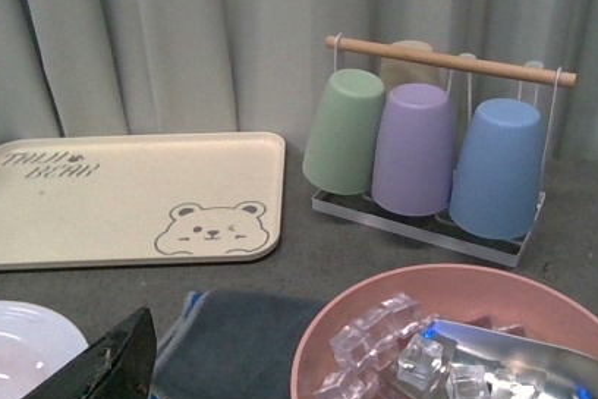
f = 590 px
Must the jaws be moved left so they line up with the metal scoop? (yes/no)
no
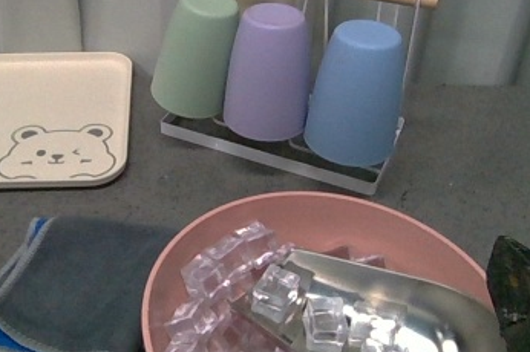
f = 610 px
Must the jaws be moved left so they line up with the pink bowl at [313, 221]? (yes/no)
no
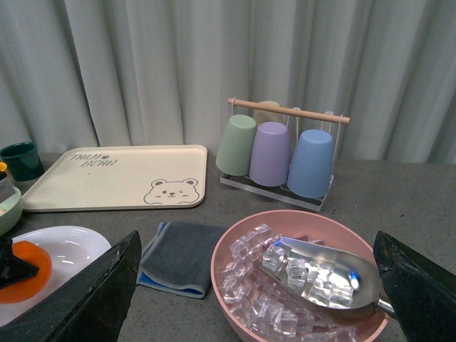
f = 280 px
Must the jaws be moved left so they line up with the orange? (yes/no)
yes
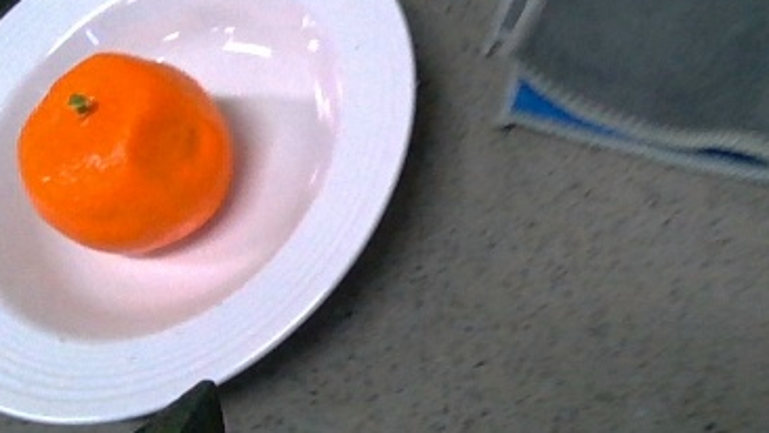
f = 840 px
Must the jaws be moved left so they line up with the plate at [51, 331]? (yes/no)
yes
